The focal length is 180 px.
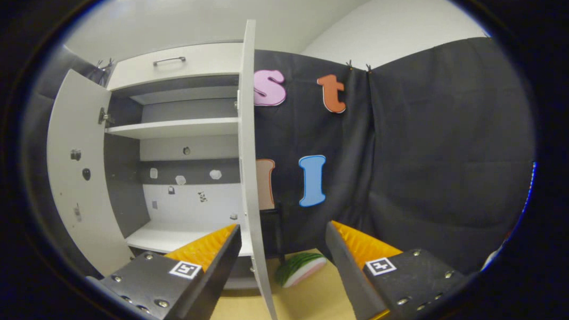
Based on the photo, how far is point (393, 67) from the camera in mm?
812

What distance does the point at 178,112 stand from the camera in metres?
0.63

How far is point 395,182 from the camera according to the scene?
86.9cm

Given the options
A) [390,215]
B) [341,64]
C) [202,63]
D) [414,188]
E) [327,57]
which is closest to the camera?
[202,63]

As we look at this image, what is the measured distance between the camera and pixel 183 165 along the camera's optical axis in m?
0.68

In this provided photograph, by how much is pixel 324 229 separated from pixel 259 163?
2.038ft

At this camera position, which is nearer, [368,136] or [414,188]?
[414,188]

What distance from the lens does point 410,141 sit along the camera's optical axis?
2.559 feet

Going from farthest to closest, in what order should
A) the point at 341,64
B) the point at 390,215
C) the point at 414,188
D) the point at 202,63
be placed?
the point at 341,64 → the point at 390,215 → the point at 414,188 → the point at 202,63

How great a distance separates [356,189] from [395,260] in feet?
3.40

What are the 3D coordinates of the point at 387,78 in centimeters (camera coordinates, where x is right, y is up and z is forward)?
(70.3, 62.0, 88.1)

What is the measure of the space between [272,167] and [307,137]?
0.846 ft

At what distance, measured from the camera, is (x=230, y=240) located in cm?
11.5

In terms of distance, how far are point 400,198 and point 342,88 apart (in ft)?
2.79

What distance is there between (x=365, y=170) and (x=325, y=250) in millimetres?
662

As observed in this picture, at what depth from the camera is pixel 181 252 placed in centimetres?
8.4

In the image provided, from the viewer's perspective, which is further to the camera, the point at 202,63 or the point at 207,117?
the point at 207,117

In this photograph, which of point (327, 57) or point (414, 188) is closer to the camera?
point (414, 188)

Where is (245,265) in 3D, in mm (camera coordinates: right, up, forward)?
(-147, -467, 538)

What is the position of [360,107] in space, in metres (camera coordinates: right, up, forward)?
(0.504, 0.391, 1.003)

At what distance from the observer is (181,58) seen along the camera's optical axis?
36.9 cm

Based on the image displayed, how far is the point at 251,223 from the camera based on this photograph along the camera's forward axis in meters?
0.20

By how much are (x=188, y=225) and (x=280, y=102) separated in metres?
0.82
